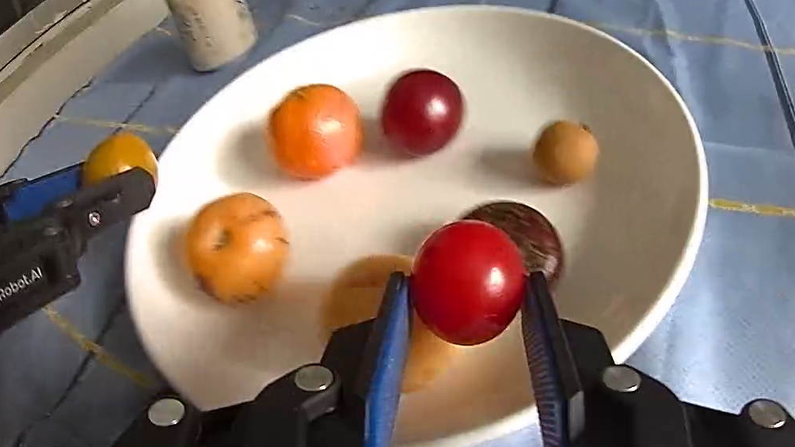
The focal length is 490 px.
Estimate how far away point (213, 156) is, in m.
0.245
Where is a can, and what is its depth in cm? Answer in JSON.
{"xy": [210, 12], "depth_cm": 33.9}
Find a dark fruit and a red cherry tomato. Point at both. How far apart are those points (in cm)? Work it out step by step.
Dark fruit: at (535, 237), depth ≈ 16.3 cm
Red cherry tomato: at (469, 269), depth ≈ 11.1 cm
Offset across the image ≈ 2.3 cm
Depth offset = 16.3 - 11.1 = 5.2 cm
Distance = √(offset across the image² + depth offset²) = √(2.3² + 5.2²) = 5.7 cm
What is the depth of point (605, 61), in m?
0.239
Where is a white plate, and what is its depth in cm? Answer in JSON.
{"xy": [526, 69], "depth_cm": 26.8}
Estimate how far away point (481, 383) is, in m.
0.143
